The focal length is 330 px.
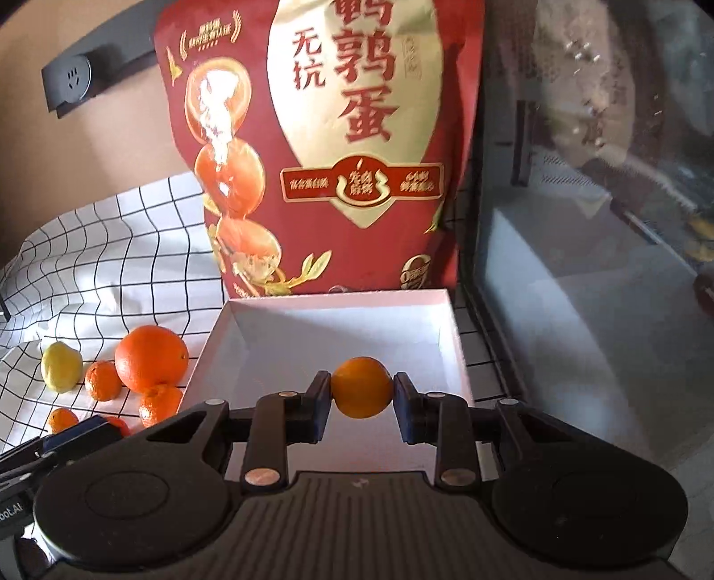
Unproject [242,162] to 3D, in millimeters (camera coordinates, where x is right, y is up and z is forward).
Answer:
(-94, 107, 233)

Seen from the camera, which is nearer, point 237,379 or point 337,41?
point 337,41

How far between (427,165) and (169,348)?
0.270 m

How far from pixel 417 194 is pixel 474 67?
10.5 centimetres

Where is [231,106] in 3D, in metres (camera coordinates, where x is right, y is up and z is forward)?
(-0.099, 0.146, 0.208)

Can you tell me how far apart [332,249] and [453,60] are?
0.172 m

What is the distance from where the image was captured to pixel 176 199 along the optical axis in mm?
346

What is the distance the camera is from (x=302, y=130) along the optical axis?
210 millimetres

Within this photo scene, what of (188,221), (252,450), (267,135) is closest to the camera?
(252,450)

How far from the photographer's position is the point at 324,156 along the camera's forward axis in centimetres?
21.9

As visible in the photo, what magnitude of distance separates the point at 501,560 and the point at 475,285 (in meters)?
0.302

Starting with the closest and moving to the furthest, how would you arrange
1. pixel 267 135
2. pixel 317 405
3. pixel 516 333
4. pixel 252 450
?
pixel 252 450
pixel 317 405
pixel 267 135
pixel 516 333

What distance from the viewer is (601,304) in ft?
0.511

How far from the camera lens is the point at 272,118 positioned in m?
0.208

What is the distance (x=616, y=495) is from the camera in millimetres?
40

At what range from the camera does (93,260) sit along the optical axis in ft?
1.136

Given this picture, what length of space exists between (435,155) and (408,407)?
0.180 m

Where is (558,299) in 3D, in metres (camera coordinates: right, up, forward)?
(0.117, 0.000, 0.173)

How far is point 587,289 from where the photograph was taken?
16.7cm

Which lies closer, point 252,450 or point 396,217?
point 252,450

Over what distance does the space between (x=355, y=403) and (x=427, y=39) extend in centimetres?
22.2

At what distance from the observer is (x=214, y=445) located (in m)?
0.069

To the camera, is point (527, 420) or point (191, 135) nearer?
point (527, 420)
